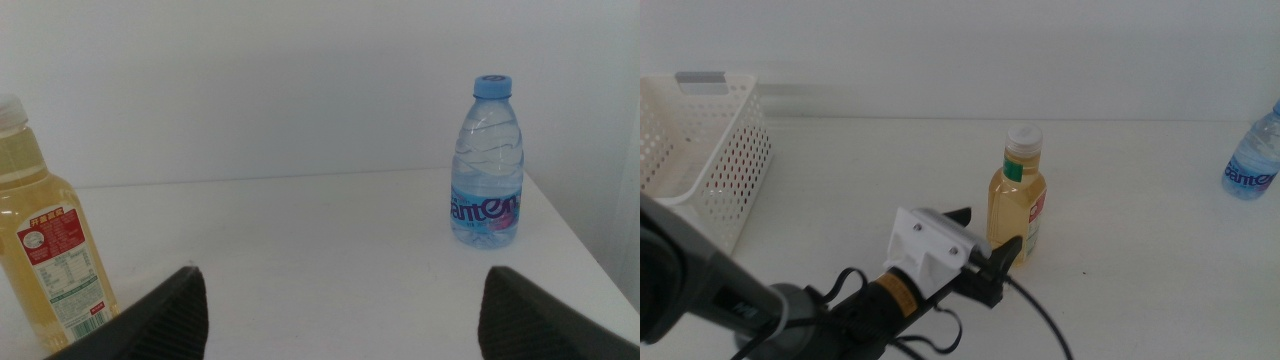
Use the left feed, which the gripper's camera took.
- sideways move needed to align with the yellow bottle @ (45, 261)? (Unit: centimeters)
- 19.4cm left
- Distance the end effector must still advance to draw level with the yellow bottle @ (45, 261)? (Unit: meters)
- about 0.170m
